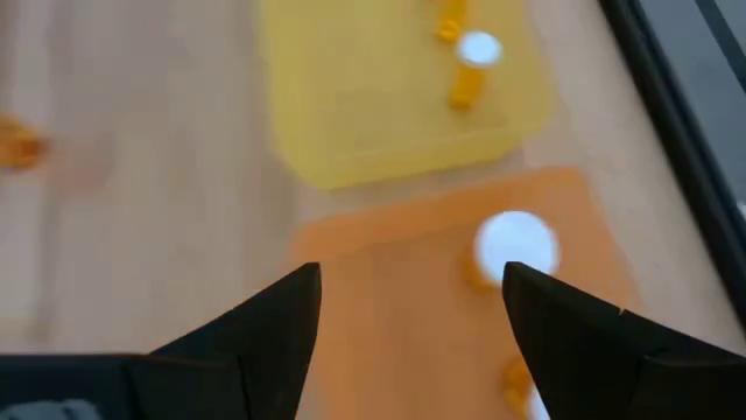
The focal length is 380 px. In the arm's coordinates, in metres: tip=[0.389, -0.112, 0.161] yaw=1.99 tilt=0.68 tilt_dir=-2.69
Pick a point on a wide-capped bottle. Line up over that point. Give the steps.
Wide-capped bottle: at (514, 247)
Spot straight below the gripper: (394, 313)
Error right in the image ≈ 0.067 m
Error up in the image ≈ 0.032 m
Image right, in the arm's axes = (cos(yaw), sin(yaw)) = (cos(1.99), sin(1.99)) = (-0.407, 0.913)
Image up, in the arm's axes = (-sin(yaw), cos(yaw)) = (-0.913, -0.407)
Move = error right × image right + error up × image up = 0.067 × (-0.407, 0.913) + 0.032 × (-0.913, -0.407) = (-0.056, 0.048) m
New position = tip + move = (0.389, -0.112) + (-0.056, 0.048) = (0.333, -0.064) m
Length of the move = √((-0.056)² + 0.048²) = 0.074 m
Lined up before the move (within 0.02 m)? 0.074 ≥ 0.02, so no
